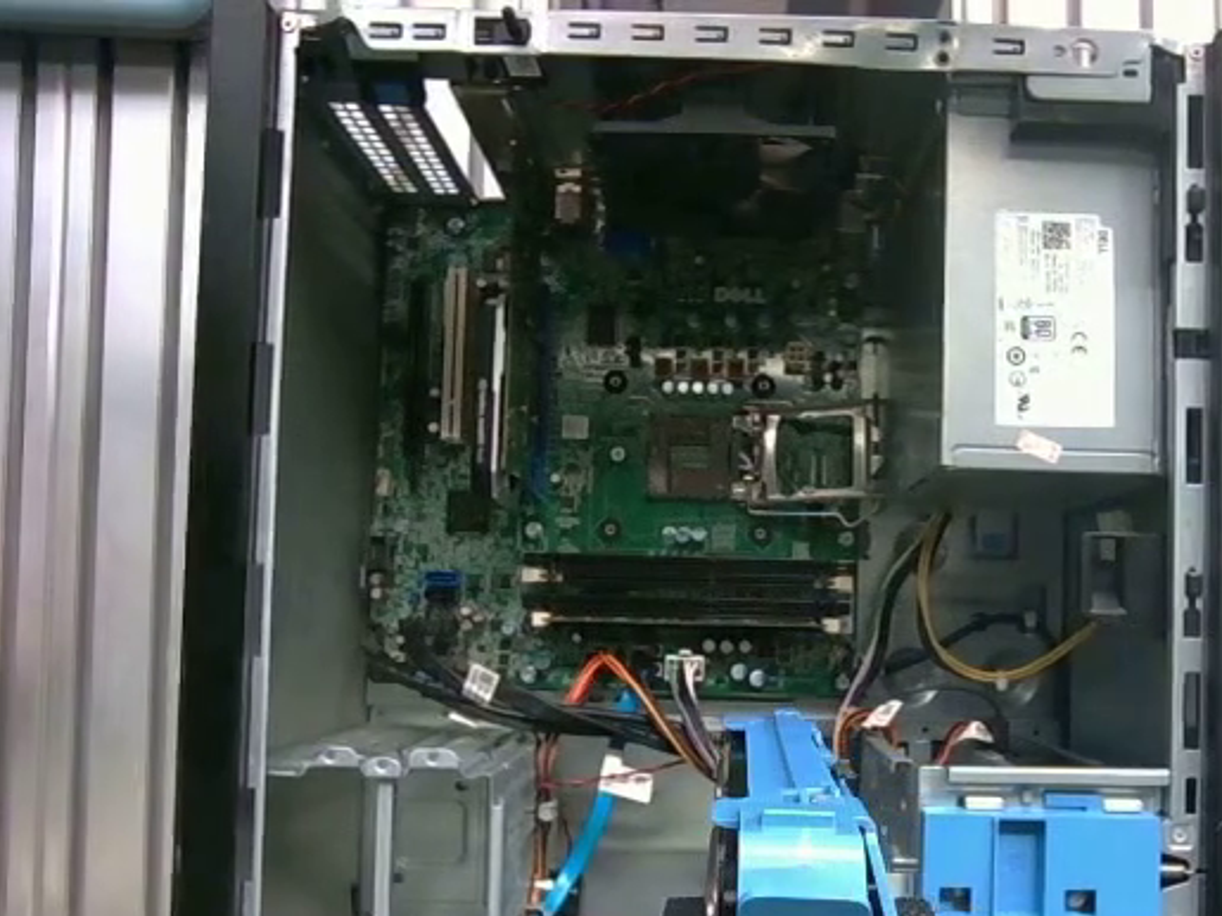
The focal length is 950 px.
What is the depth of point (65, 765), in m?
0.484
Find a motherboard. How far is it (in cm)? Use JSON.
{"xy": [622, 433], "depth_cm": 47.3}
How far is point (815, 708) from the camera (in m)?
0.469
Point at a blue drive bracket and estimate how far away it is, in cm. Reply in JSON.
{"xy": [1064, 867], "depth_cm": 31.6}
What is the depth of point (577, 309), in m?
0.475
